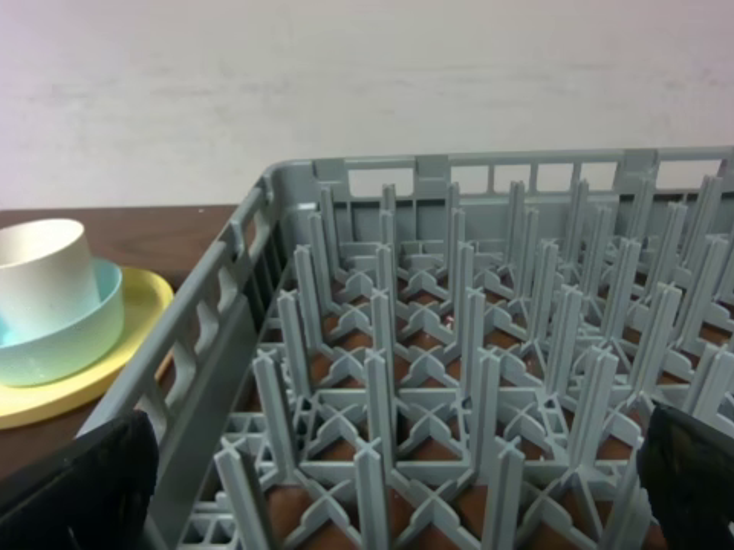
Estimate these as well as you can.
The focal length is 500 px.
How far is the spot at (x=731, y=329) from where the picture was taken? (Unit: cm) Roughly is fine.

From where the picture was taken, the spot at (x=731, y=329) is about 35 centimetres away.

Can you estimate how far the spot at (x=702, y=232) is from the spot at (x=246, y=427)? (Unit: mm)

The distance from the spot at (x=246, y=427) to the spot at (x=702, y=232) is 400 millimetres.

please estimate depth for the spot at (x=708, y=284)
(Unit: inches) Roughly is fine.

The spot at (x=708, y=284) sits 12 inches from the camera.

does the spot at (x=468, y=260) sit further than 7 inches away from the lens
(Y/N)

Y

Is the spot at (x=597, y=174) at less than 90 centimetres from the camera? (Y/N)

Y

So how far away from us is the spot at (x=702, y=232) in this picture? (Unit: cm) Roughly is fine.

The depth of the spot at (x=702, y=232) is 41 centimetres.

